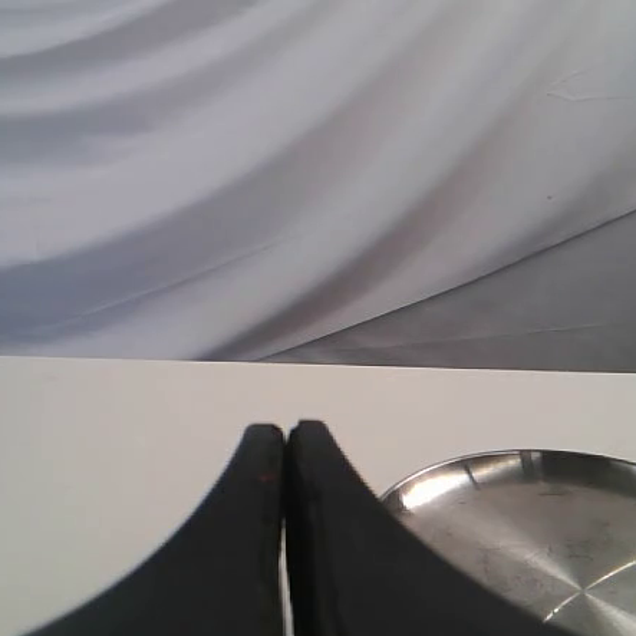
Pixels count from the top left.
Is 80 cm more than the distance from the fingertips to the plate @ [570, 552]?
A: No
B: Yes
B: Yes
